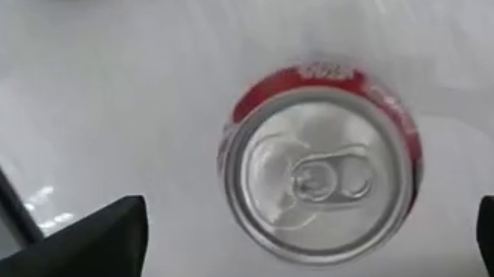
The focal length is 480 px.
The along-axis distance from the fingertips to the can at x=318, y=180 works out to 1.2 inches.
